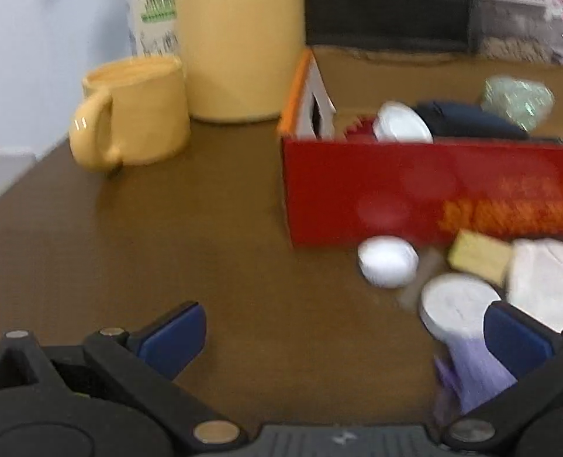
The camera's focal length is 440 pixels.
Any red box in view?
=> yes
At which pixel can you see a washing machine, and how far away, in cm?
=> There isn't a washing machine in this view.
Say whether the point at <53, 211> is located less than 23 cm from the camera that shot this.
=> no
